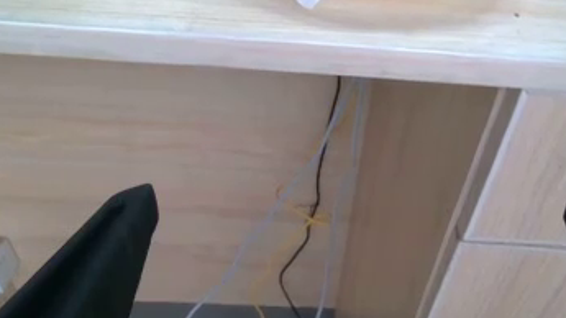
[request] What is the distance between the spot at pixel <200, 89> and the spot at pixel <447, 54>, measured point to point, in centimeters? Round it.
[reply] 59
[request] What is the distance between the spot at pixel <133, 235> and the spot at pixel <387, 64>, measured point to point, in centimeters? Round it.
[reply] 24
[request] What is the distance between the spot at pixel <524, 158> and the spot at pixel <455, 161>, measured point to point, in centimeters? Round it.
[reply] 6
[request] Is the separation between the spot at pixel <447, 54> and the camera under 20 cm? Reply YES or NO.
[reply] NO.
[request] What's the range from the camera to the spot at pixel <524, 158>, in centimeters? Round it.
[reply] 36
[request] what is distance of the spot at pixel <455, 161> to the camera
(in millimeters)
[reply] 406
